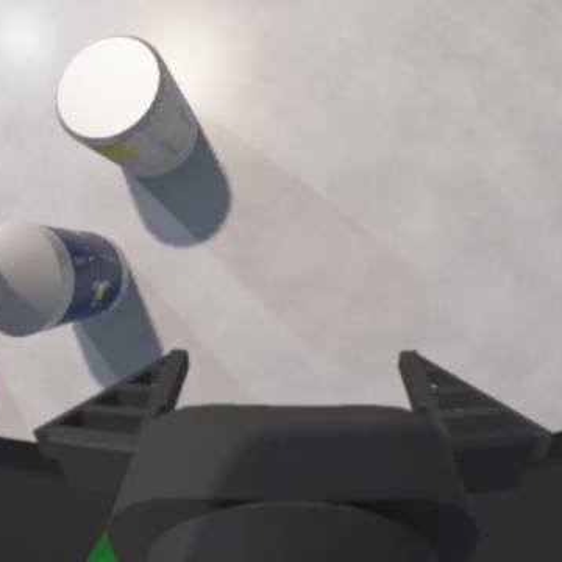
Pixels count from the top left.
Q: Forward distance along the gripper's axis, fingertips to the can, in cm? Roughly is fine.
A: 12 centimetres
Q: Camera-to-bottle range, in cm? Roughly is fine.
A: 21 centimetres
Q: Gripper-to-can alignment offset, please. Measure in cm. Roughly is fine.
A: Left by 10 centimetres, up by 8 centimetres
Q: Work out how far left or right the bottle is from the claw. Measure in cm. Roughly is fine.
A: Left by 14 centimetres
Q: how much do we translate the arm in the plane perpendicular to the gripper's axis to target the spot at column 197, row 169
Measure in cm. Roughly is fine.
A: Left by 8 centimetres, up by 3 centimetres
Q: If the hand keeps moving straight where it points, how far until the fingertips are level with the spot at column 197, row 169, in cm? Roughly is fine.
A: 22 centimetres
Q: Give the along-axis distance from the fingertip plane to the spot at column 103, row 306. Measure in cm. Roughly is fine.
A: 15 centimetres
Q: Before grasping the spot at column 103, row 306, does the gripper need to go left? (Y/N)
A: Y
